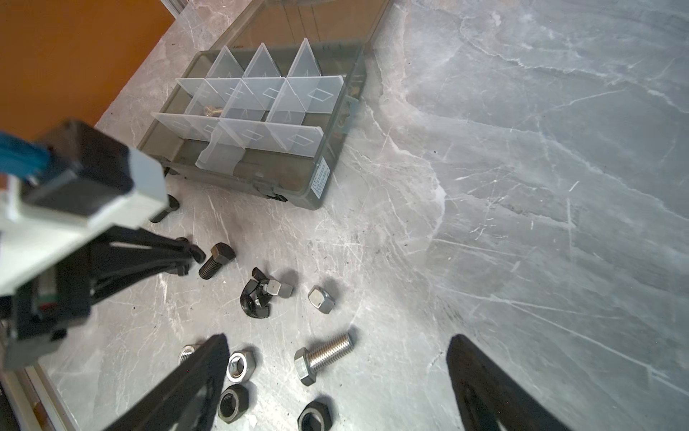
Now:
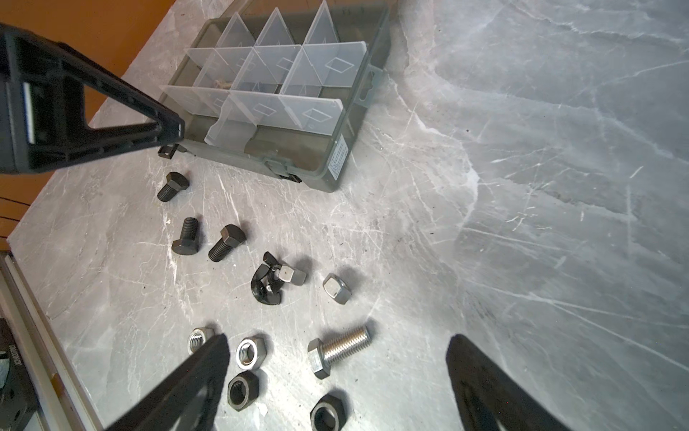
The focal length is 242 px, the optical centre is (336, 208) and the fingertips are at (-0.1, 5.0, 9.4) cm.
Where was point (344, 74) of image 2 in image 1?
[325, 102]
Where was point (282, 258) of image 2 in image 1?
[270, 273]
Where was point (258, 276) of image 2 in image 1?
[247, 291]
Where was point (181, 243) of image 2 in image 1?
[172, 262]
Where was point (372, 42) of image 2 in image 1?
[349, 75]
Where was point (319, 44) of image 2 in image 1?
[301, 77]
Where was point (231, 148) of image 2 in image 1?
[221, 171]
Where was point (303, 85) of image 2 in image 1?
[288, 111]
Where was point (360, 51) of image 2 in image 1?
[338, 83]
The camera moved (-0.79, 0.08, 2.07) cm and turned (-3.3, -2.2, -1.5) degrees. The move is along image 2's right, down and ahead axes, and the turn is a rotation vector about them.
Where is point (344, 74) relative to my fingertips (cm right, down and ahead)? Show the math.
Same point in image 1: (325, 102)
Lens distortion: small, but non-square pixels can throw off triangulation
Estimated depth ≈ 27.3 cm
Right of the camera ≈ 0.9 cm
Down from the camera ≈ -14.2 cm
Offset = (right, down, depth) - fingertips = (0.9, -14.2, 27.3) - (-0.1, 5.0, 9.4) = (1.0, -19.2, 17.9) cm
Between the fingers? no
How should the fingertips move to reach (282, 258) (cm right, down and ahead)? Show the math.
Same point in image 1: (270, 273)
Lens distortion: small
Corrected for the turn = (270, 273) rotated by (3.3, 2.2, 1.5) degrees = (279, 256)
Disparity in x = 279 - 282 = -3 px, too small to triangulate
Estimated depth ≈ 25.1 cm
Right of the camera ≈ -5.6 cm
Down from the camera ≈ 4.8 cm
Offset = (right, down, depth) - fingertips = (-5.6, 4.8, 25.1) - (-0.1, 5.0, 9.4) = (-5.5, -0.2, 15.7) cm
Between the fingers? no
